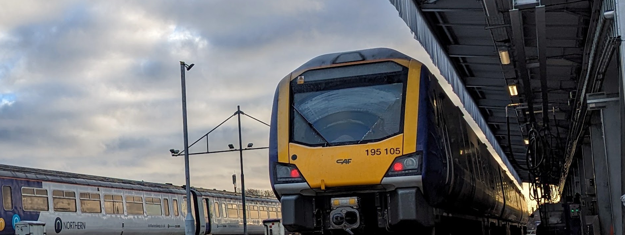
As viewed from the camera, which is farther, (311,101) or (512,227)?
(512,227)

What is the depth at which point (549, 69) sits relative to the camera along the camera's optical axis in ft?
61.1

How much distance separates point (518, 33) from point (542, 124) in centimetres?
1549

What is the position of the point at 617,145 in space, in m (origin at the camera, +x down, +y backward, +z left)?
(0.45, -12.74, -4.80)

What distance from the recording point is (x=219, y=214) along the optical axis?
1208 inches

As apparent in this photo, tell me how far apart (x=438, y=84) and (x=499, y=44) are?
2.81m

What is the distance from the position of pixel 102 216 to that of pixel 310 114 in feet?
42.2

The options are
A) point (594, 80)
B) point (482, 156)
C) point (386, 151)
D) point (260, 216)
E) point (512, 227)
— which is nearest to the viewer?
point (386, 151)

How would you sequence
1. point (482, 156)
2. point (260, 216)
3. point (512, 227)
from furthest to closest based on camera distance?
1. point (260, 216)
2. point (512, 227)
3. point (482, 156)

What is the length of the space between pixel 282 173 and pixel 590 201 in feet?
35.5

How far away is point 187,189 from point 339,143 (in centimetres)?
687

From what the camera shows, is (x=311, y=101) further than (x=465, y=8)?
No

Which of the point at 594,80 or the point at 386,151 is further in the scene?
the point at 594,80

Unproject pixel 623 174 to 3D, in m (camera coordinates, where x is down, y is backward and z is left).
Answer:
(0.83, -11.85, -4.55)

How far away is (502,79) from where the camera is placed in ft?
64.1

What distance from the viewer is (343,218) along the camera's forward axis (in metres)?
10.7

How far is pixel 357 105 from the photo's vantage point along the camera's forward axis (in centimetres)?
1104

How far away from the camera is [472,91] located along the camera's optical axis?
21364 millimetres

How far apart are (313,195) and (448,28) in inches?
227

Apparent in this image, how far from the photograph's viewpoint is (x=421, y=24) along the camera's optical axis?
548 inches

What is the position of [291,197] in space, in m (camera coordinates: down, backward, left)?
(1.07, -10.93, 0.28)

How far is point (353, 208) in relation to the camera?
10682 mm

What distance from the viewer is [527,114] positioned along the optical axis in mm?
21445
